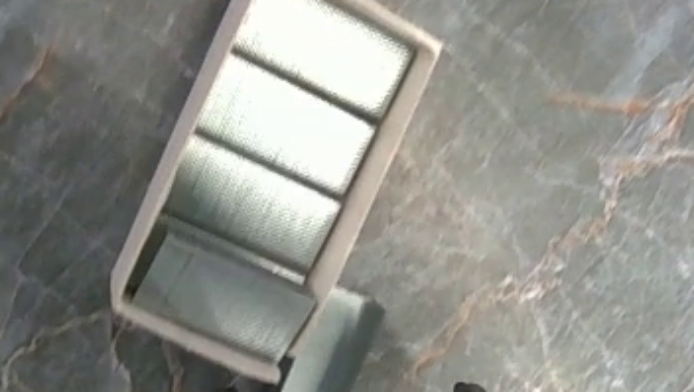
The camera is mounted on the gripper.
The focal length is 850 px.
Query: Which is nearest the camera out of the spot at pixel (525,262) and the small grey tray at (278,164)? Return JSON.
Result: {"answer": "small grey tray at (278,164)"}
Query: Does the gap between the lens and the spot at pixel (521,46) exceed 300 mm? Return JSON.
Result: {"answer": false}
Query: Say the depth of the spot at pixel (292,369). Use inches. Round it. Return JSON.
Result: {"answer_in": 6}
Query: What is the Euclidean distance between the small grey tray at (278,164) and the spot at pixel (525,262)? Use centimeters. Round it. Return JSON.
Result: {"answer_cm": 5}
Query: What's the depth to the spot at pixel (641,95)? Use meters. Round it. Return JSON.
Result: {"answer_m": 0.16}
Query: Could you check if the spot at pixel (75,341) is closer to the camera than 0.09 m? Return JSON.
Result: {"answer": false}
